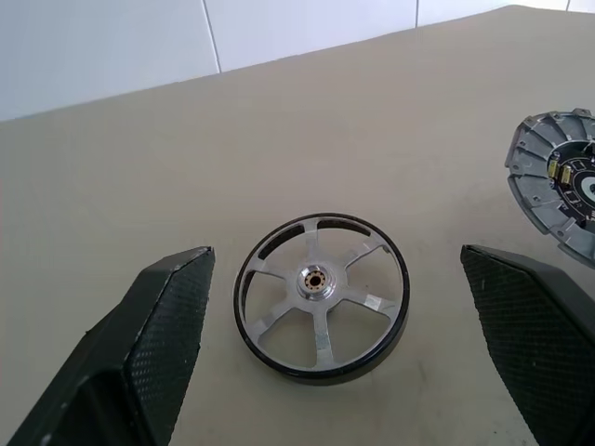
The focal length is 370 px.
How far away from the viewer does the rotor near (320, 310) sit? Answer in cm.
roughly 15.8 centimeters
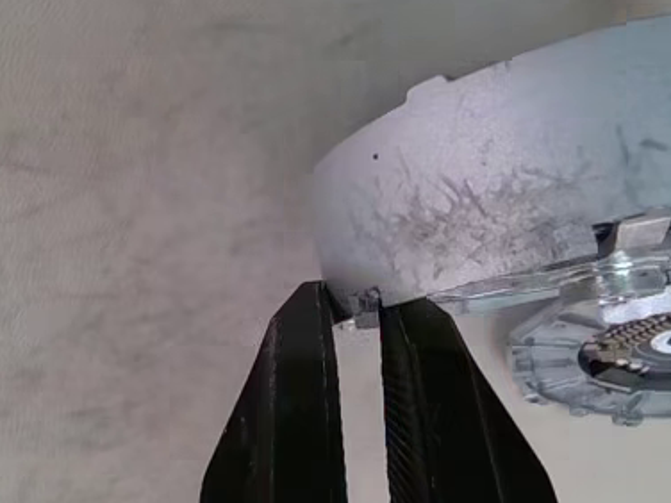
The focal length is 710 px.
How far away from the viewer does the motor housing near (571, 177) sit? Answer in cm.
roughly 7.1 centimeters
